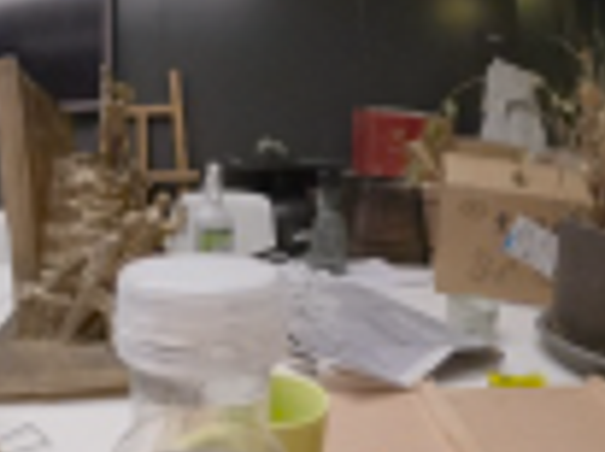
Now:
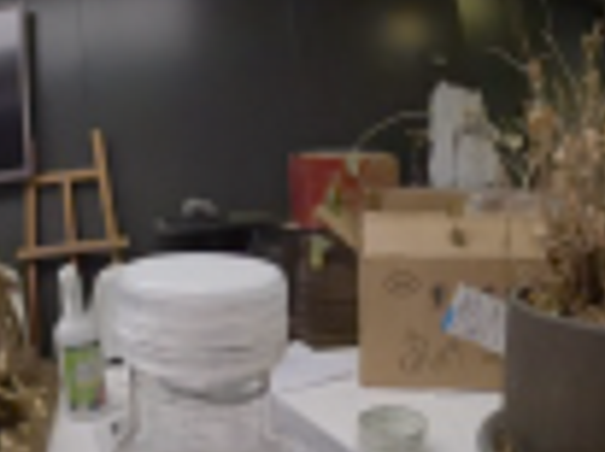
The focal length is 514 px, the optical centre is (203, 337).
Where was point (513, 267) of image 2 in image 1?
[561, 206]
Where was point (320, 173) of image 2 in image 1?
[383, 127]
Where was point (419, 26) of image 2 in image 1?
[477, 4]
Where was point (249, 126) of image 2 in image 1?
[317, 79]
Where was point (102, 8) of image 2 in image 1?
out of view
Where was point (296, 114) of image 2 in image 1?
[361, 73]
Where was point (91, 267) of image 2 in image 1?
[166, 193]
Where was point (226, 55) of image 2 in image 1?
[298, 13]
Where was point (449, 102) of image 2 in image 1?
[502, 78]
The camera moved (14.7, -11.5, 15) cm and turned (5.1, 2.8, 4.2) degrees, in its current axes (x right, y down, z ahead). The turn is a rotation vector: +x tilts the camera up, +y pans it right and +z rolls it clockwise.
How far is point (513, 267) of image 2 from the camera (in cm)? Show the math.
Match in image 1: (561, 206)
Lens distortion: too large to triangulate
Estimated depth ≈ 66.1 cm
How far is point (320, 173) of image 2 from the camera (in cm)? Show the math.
Match in image 1: (383, 127)
Lens distortion: too large to triangulate
Estimated depth ≈ 190.5 cm
